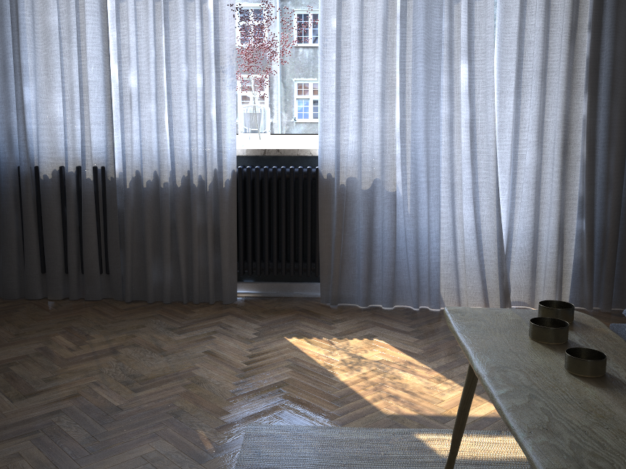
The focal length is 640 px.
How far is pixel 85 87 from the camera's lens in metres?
3.32

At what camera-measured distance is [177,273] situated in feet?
11.5

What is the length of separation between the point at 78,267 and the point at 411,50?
2.13m

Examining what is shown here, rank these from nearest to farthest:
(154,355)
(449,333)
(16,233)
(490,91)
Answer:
(154,355)
(449,333)
(490,91)
(16,233)

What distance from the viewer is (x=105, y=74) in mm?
3316

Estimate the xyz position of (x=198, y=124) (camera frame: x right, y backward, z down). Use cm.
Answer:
(-60, -334, -57)

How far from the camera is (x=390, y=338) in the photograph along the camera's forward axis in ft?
9.65

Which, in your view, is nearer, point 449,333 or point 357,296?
point 449,333

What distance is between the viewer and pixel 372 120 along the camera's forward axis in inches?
130

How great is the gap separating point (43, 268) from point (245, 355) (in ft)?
4.94

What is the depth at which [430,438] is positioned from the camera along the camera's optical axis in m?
1.99

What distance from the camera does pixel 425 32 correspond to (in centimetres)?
324

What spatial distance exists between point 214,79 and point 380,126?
2.95 feet

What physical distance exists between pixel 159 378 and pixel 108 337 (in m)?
0.59

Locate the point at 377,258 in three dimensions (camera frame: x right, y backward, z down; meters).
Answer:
(0.34, -3.44, 0.13)

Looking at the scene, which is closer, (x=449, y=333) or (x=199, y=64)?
(x=449, y=333)

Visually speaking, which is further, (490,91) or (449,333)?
(490,91)

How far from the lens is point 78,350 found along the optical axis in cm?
274

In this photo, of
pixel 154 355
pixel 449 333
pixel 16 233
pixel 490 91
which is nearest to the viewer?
pixel 154 355

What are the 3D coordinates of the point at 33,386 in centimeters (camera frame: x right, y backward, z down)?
(-103, -235, 56)

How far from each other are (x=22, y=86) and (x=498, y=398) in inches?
125

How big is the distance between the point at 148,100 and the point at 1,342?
139cm

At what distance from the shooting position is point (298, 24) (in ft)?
11.1
